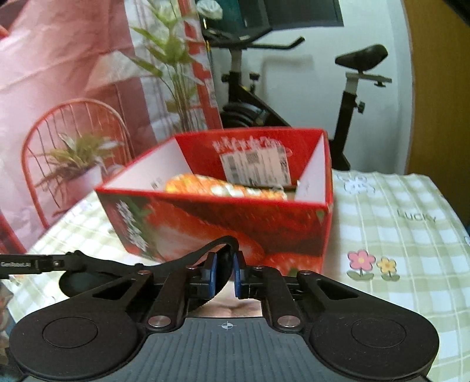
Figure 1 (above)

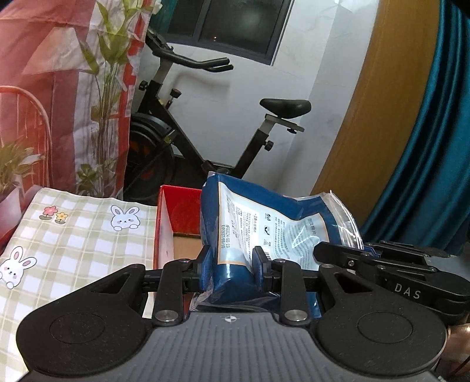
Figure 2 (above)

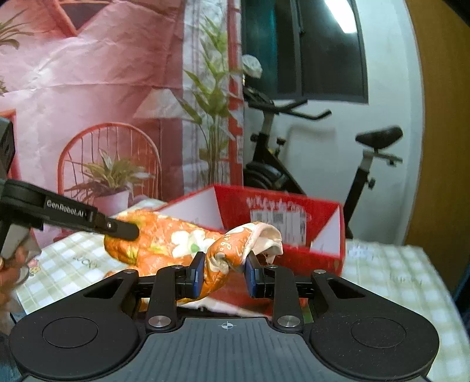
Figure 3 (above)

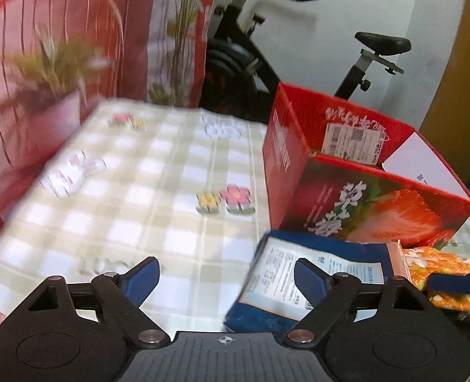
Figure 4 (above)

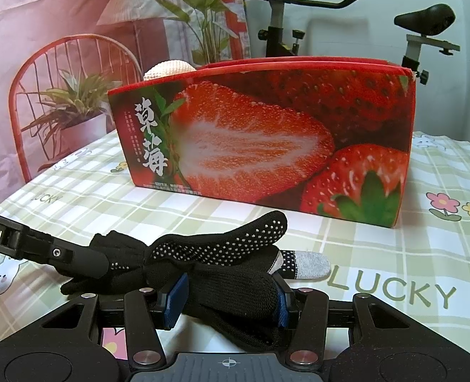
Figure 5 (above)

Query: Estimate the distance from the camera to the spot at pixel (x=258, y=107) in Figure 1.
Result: That's 104.1 centimeters.
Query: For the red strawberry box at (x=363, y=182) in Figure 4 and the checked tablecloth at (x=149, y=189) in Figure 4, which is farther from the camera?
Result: The checked tablecloth is the farther one.
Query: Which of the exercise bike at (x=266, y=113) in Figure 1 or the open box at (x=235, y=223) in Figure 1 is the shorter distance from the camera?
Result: The open box is the nearer one.
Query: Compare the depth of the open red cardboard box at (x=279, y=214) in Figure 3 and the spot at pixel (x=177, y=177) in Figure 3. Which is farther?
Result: The spot at pixel (x=177, y=177) in Figure 3, I'd say.
